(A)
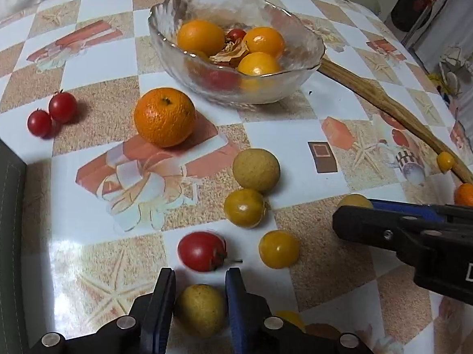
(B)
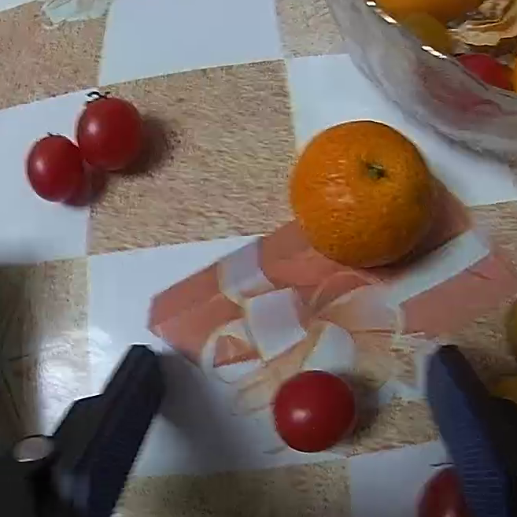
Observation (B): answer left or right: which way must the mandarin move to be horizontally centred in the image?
left

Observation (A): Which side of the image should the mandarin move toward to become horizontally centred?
right

